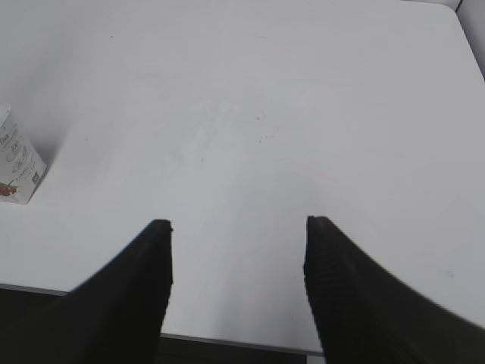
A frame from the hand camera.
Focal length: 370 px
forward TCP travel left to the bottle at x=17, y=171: 23.6 cm.
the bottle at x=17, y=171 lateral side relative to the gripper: Left.
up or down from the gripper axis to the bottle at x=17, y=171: Down.
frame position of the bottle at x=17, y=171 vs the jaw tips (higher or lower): Higher.
